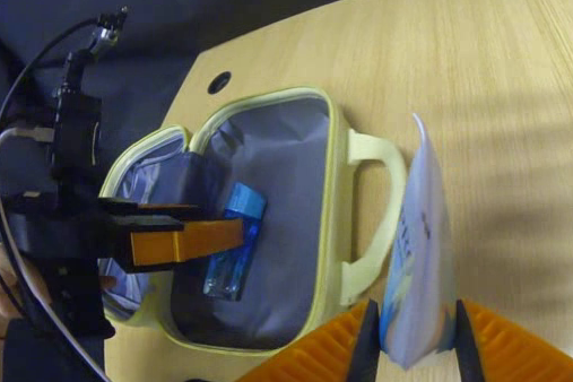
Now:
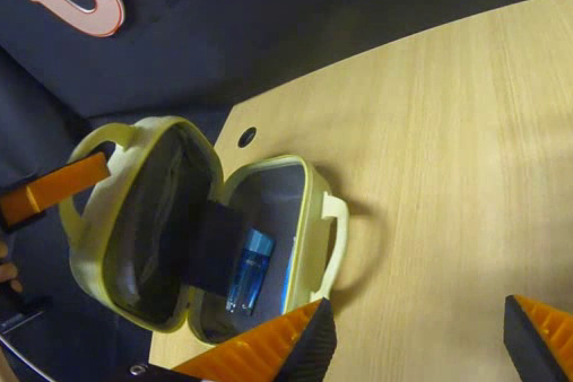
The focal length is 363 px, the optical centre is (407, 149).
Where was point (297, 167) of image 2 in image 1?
[312, 101]
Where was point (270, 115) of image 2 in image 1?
[249, 60]
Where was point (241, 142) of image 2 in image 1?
[211, 89]
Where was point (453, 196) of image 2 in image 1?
[510, 138]
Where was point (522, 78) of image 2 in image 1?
[563, 24]
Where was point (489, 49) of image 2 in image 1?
out of view
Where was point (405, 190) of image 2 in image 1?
[445, 133]
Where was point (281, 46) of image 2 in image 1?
out of view
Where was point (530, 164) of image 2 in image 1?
out of view
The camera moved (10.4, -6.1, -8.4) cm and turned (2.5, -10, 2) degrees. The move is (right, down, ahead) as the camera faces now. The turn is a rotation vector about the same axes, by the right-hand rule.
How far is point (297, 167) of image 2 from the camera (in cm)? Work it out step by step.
Same point in image 1: (312, 101)
Lens distortion: too large to triangulate
Estimated depth ~ 46.4 cm
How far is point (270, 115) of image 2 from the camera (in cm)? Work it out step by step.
Same point in image 1: (249, 60)
Lens distortion: too large to triangulate
Estimated depth ~ 69.6 cm
